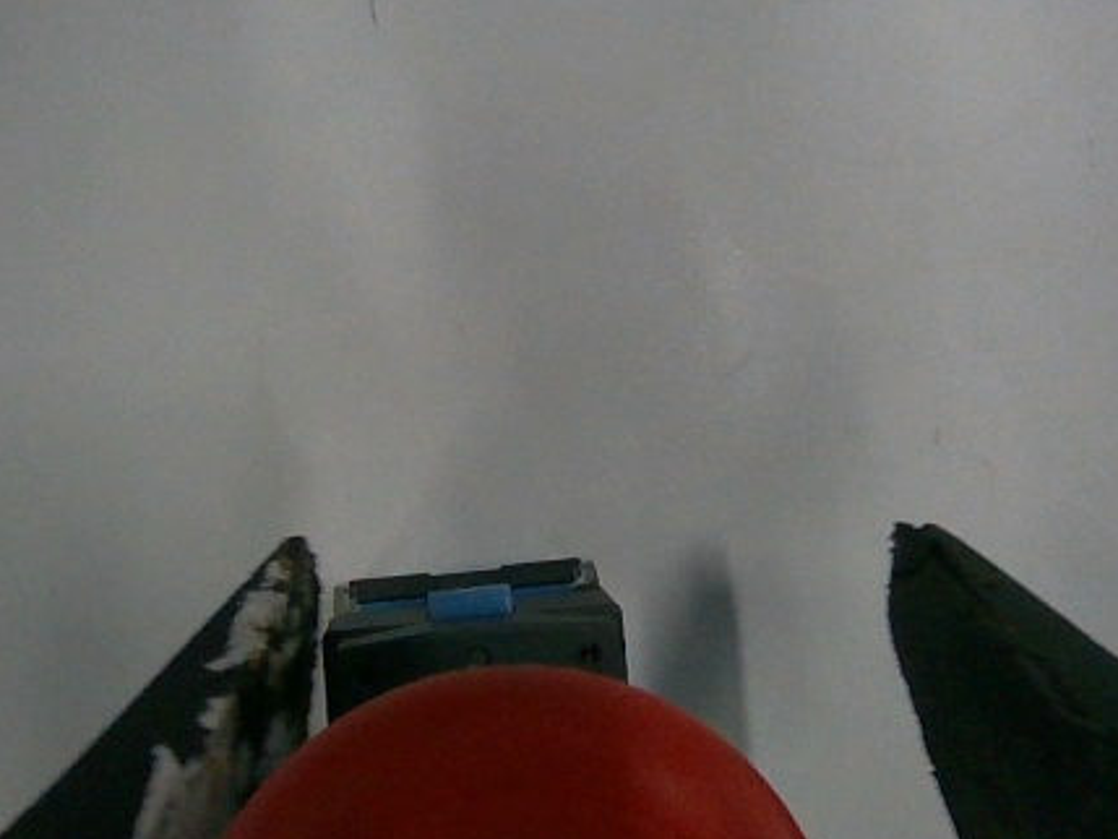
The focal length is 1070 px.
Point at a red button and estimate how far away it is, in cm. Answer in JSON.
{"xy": [512, 814], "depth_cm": 6.4}
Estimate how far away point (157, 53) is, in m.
0.13
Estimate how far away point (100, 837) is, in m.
0.06
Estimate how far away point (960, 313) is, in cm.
12.9
